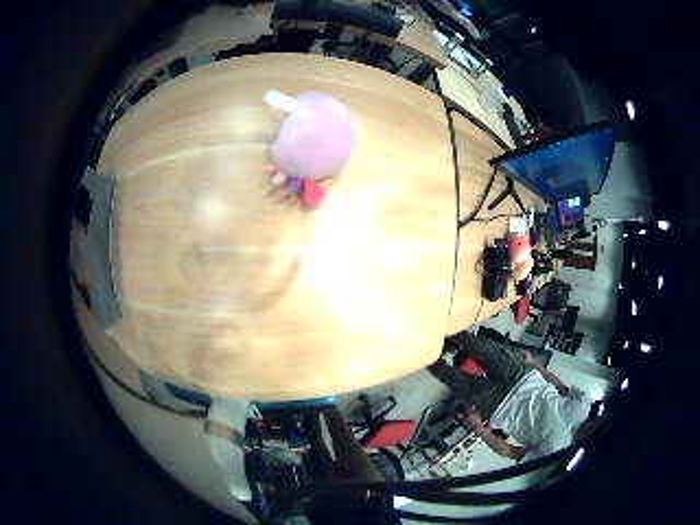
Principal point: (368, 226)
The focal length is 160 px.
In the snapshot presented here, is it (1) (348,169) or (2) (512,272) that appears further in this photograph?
(2) (512,272)

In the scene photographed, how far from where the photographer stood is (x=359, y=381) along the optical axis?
291 mm

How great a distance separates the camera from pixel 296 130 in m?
0.155

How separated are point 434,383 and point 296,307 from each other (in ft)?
5.318

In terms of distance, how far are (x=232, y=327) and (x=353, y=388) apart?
28.1 centimetres

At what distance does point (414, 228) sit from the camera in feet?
1.046

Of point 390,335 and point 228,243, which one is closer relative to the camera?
point 228,243

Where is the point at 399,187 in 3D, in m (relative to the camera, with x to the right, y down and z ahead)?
(0.065, -0.106, 0.302)

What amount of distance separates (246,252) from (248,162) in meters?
0.141

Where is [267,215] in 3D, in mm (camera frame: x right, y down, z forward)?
(-148, -40, 223)

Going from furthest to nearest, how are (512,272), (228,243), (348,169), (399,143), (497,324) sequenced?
(497,324) > (512,272) > (399,143) > (348,169) > (228,243)

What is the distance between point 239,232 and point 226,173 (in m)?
0.098

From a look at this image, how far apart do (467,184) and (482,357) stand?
98.1 cm

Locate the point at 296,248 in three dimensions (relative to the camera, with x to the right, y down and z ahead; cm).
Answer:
(-10.7, 1.0, 24.2)

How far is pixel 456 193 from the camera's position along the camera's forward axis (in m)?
0.434

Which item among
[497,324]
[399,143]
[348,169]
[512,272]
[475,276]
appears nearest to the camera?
[348,169]

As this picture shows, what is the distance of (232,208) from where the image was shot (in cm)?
20.3

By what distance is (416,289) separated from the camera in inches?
12.92

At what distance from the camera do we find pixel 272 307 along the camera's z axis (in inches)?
9.05

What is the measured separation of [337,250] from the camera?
266mm

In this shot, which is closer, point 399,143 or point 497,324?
point 399,143

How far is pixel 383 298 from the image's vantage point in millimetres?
301

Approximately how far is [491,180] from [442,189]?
33.6cm
